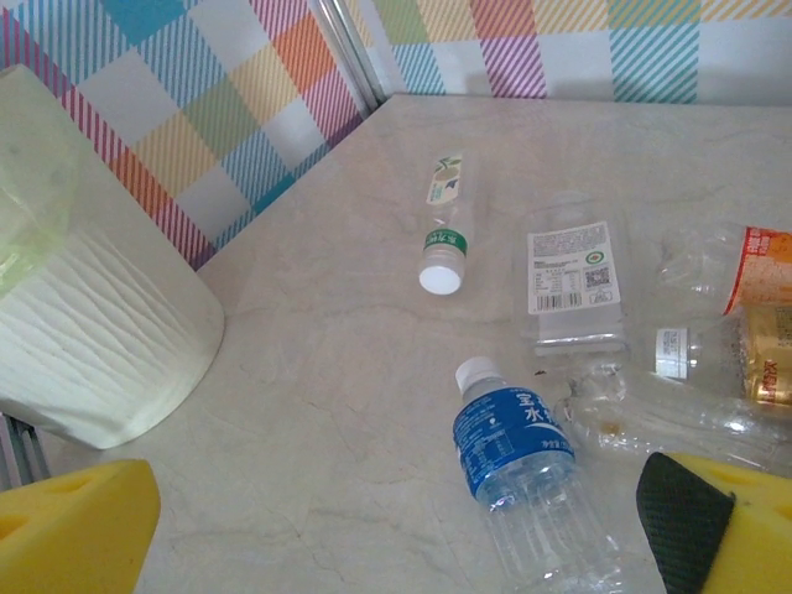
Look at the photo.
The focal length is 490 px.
After a vertical flip of this frame, where would the blue-labelled bottle at pixel (x=553, y=545) appear: left or right?
Answer:
right
If the blue-labelled bottle at pixel (x=553, y=545) were dragged vertically to the bottom of the photo, would the bottom-right quarter contain it?
Answer:
yes
